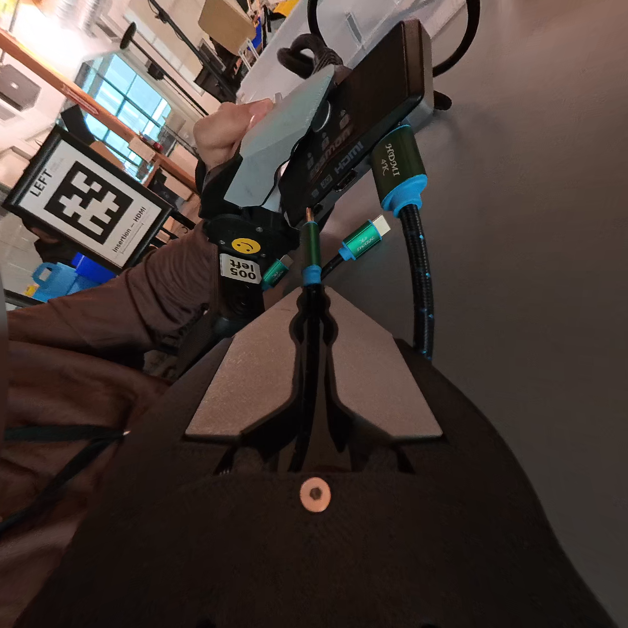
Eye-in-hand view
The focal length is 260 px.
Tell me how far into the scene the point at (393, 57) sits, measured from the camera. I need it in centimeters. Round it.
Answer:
10
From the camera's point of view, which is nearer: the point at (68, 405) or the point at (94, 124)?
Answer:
point at (68, 405)
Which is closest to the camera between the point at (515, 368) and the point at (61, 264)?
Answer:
point at (515, 368)
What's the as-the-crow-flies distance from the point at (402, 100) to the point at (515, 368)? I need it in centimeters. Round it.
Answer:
12
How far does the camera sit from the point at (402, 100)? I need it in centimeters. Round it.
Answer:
10
